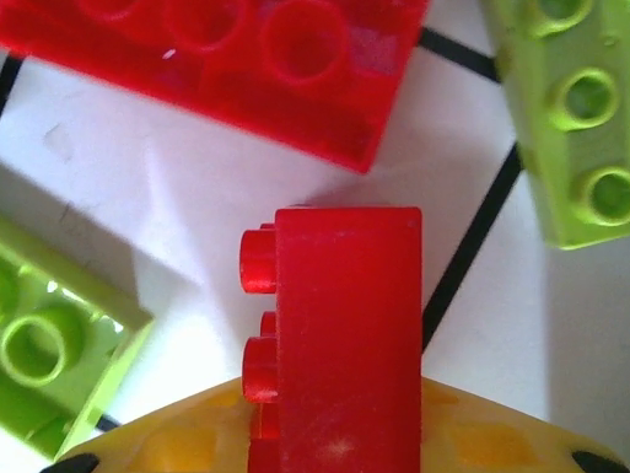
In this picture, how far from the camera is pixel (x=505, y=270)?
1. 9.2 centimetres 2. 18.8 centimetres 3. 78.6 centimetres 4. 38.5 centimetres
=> 1
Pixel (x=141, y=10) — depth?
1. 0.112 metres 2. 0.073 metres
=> 2
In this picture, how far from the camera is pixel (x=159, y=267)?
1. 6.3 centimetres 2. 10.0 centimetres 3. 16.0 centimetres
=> 2
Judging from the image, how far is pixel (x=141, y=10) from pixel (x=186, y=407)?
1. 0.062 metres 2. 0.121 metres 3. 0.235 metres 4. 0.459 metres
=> 1
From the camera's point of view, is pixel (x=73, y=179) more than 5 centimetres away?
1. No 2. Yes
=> 2
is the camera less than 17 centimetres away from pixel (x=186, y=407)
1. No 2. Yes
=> 2
